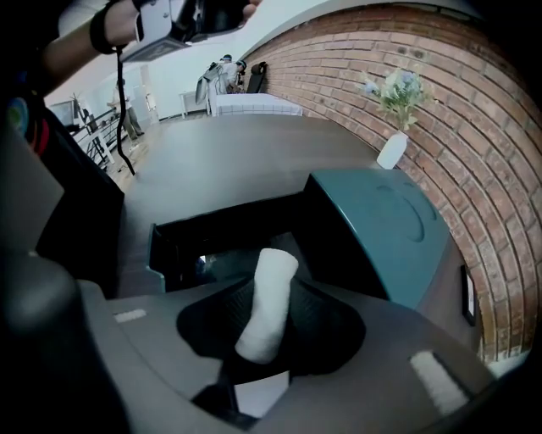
Q1. Estimate the distance between the camera and the white roll near 269,304. (in centimeters)
A1. 8.7 centimetres

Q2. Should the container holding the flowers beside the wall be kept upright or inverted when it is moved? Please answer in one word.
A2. Upright

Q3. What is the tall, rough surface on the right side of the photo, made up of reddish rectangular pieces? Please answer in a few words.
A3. A brick wall

Q4. Estimate, in the real 3D scene, the distance from the white roll near 269,304 to the open box near 168,241. (in centimeters)
A4. 11.1 centimetres

Q5. What distance is the open box near 168,241 from the camera at in centimeters?
A5. 10.5 centimetres

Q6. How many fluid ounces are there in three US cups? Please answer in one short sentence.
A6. There are 24 US fluid ounces in three US cups.

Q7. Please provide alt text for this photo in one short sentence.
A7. A gripper holds a soft-looking white object near an open dark container on a table.

